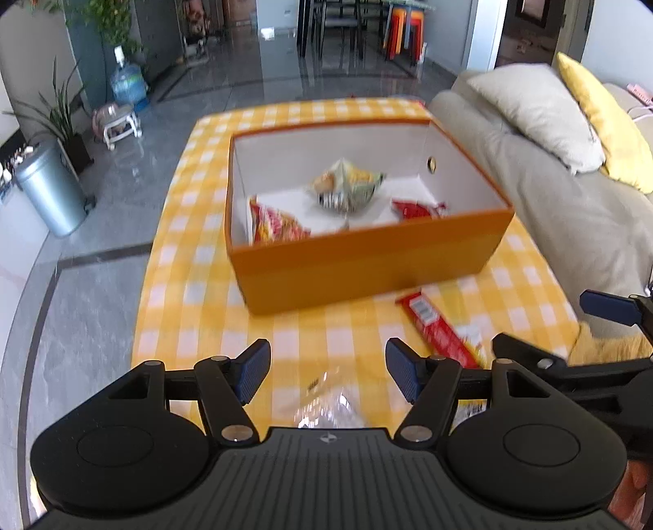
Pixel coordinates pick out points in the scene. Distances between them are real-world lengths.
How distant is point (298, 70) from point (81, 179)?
1.832m

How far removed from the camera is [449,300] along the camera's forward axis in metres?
0.343

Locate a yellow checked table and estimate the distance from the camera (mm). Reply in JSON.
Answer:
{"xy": [196, 294], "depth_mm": 340}

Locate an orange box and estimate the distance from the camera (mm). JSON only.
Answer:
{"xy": [367, 265], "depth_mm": 291}

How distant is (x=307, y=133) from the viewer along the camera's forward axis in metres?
0.382

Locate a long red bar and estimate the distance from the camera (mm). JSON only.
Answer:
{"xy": [437, 326], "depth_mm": 293}

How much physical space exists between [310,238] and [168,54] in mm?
3372

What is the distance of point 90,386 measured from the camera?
2.047 feet

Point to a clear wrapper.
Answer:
[327,404]

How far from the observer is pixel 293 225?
34.5cm

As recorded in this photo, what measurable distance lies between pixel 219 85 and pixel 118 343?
2060mm

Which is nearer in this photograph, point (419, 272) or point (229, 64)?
point (419, 272)

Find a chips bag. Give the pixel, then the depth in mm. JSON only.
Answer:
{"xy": [347, 188], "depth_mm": 368}

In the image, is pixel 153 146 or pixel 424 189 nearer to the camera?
pixel 424 189

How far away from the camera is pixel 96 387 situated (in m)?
0.624

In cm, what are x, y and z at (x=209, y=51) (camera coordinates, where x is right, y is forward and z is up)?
(-149.6, 289.1, 279.3)

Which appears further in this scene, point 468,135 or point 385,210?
point 468,135

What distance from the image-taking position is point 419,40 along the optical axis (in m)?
2.043

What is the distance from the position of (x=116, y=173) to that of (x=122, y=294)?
0.835 meters

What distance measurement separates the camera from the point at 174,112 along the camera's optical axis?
5.422 feet

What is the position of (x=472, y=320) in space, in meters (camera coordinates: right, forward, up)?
(0.169, 0.326, -0.056)

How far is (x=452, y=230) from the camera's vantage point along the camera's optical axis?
0.911ft
